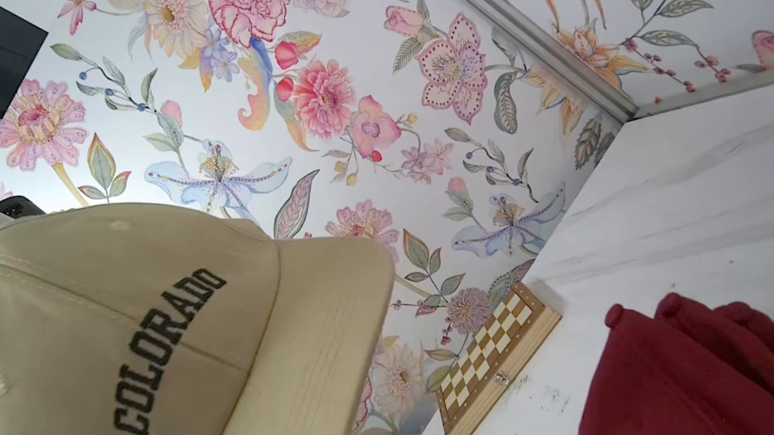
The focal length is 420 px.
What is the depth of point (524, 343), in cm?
60.0
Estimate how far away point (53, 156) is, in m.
0.762
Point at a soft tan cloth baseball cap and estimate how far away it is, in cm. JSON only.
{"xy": [170, 336], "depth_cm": 19.0}
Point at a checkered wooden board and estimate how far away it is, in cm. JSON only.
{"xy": [486, 368], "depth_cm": 64.3}
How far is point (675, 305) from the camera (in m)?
0.262
